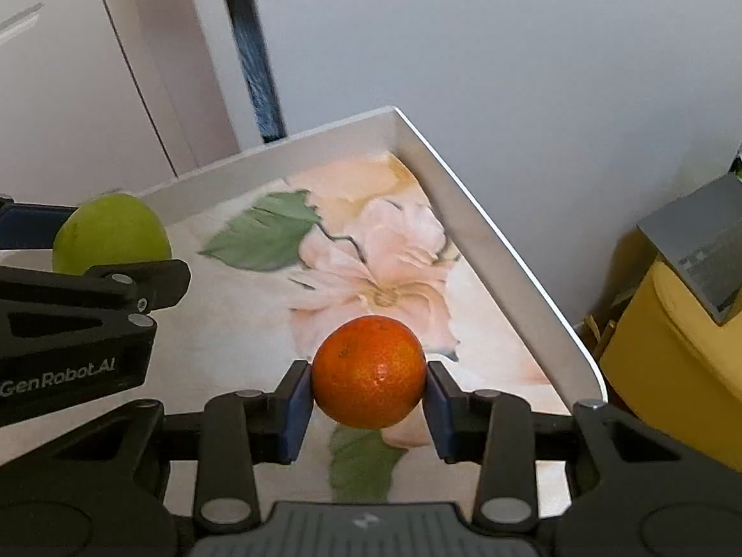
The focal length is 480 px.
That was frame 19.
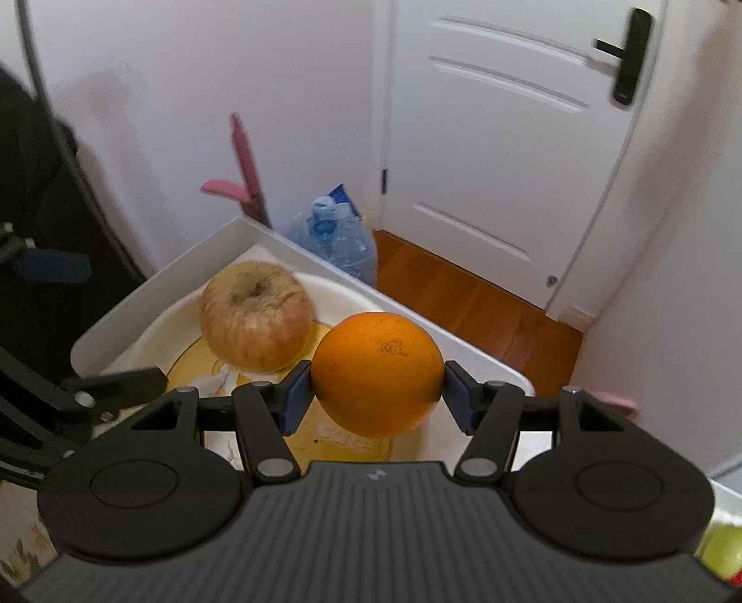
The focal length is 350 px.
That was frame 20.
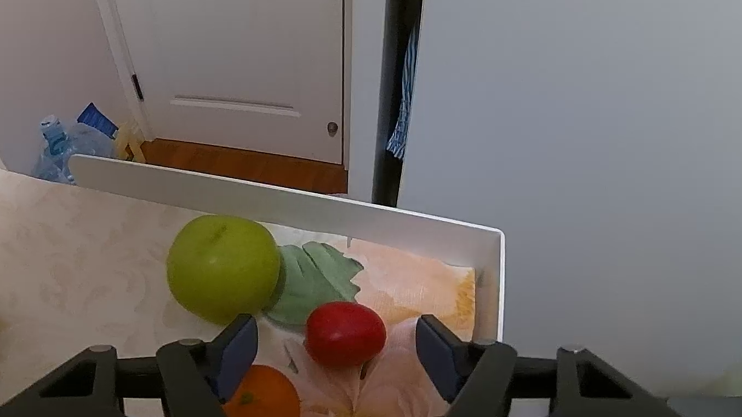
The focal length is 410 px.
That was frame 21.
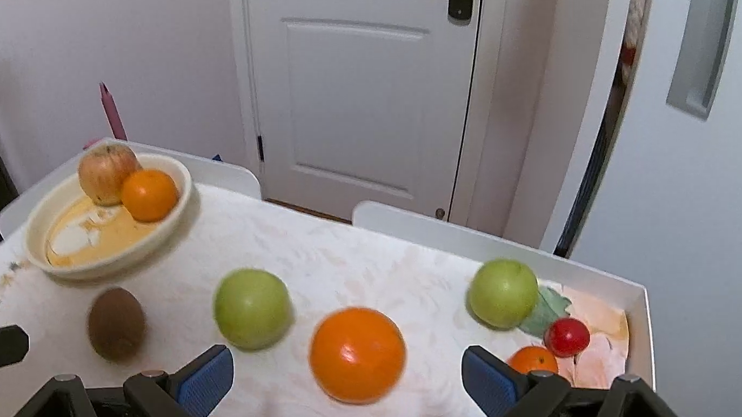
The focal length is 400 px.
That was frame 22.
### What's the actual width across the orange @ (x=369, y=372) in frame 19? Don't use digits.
Three centimetres.

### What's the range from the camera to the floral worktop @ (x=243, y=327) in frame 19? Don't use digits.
Twenty-three centimetres.

